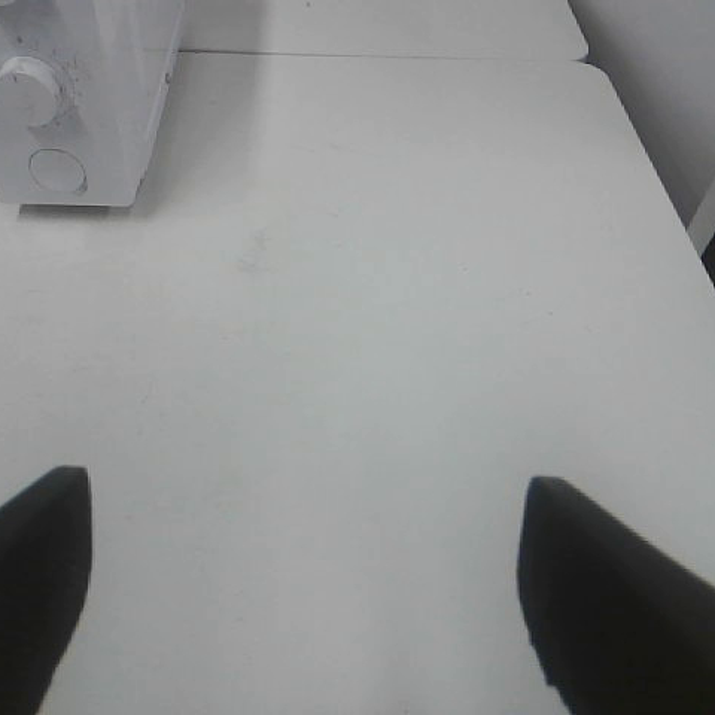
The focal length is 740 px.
### whats the distance to the microwave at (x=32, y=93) from the gripper fingers
Tell me briefly.
0.394 metres, roughly.

